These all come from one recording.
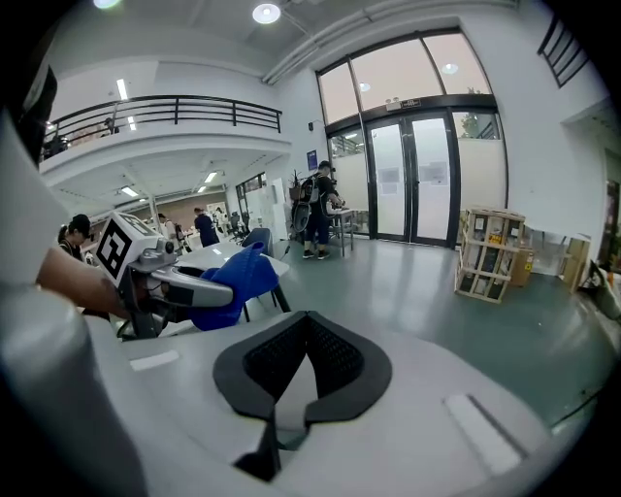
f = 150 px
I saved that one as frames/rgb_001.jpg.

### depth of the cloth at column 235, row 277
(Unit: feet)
~0.5 feet

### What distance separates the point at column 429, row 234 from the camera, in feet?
~7.5 feet

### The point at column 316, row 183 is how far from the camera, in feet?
~7.1 feet

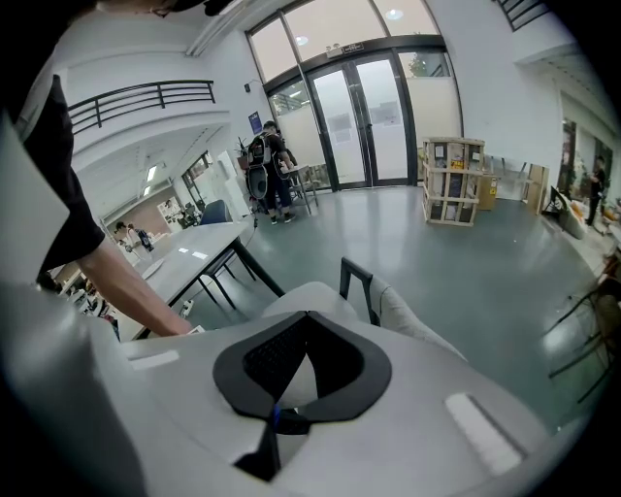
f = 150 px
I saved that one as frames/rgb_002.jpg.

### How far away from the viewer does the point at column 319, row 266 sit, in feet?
~4.4 feet

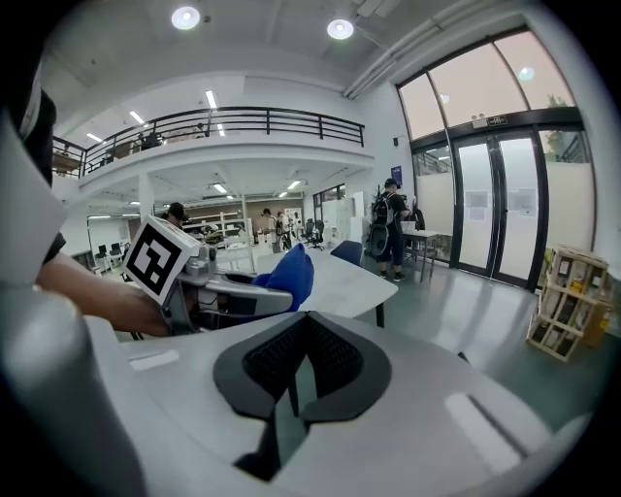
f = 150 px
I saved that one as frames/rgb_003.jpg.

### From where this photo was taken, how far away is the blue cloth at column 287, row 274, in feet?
~0.6 feet

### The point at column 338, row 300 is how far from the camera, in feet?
~2.1 feet

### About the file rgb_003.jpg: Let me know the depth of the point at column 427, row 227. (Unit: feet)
~8.7 feet

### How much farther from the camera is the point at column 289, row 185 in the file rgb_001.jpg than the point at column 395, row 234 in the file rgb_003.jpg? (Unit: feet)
4.1 feet

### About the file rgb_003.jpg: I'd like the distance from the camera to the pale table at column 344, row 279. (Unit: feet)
~2.7 feet

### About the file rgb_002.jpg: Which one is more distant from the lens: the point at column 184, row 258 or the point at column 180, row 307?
the point at column 180, row 307

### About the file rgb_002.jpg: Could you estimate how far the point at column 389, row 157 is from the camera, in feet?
~7.4 feet

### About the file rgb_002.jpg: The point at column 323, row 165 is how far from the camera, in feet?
~9.4 feet

